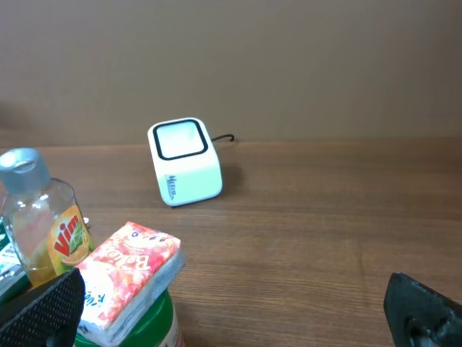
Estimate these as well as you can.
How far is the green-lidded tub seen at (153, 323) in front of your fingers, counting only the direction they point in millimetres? 62 mm
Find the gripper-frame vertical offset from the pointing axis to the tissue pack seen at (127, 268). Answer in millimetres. down by 60 mm
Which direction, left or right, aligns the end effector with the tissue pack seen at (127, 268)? left
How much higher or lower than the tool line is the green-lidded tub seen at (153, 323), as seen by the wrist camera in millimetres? down by 91 mm
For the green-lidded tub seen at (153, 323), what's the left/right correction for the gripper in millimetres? left by 50 mm
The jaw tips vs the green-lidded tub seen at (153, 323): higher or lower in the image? higher
